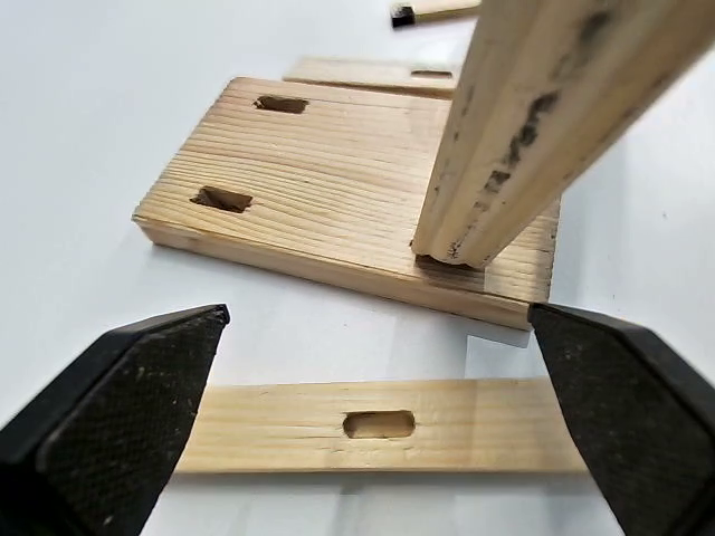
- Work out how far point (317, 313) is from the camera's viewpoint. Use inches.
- 7.1 in
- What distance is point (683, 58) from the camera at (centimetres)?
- 6.7 cm
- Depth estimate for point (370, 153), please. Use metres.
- 0.195 m
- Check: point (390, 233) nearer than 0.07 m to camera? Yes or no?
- No
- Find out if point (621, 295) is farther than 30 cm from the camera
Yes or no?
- No
